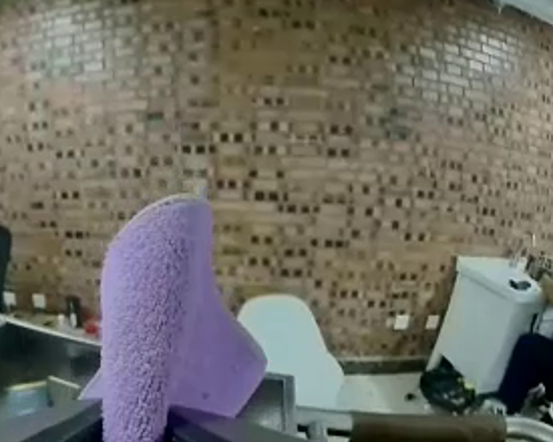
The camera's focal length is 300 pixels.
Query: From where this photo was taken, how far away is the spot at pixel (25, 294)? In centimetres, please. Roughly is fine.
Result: 200
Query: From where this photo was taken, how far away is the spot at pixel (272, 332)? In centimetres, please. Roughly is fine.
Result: 199
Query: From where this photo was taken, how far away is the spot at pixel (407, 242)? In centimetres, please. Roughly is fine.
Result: 270
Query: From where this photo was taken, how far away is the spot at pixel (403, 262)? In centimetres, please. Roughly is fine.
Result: 273
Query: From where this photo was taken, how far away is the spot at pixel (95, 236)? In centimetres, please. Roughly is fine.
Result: 209
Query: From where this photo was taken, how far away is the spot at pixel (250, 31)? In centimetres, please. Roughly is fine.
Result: 217
